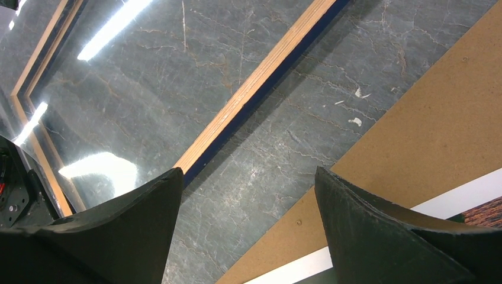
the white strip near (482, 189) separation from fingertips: 0.16 m
